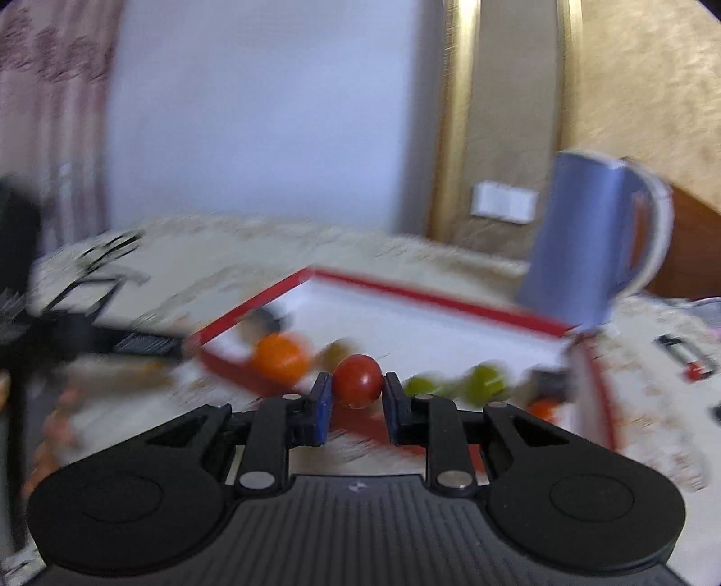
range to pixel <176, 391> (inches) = 8.8
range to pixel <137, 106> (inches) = 35.6
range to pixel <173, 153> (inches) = 38.3
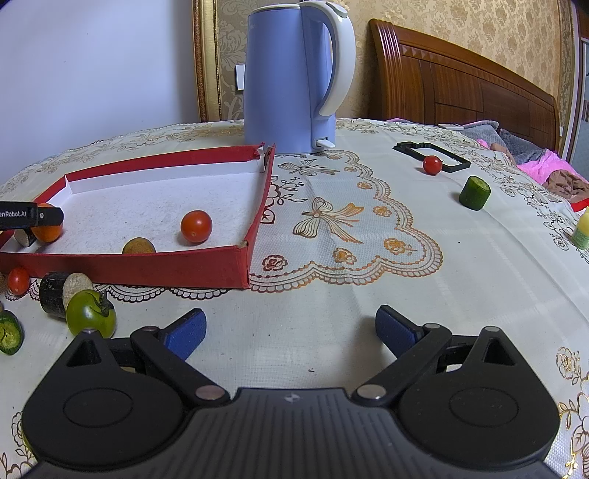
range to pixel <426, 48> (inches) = 32.3
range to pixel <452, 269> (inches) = 7.5
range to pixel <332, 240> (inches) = 8.7
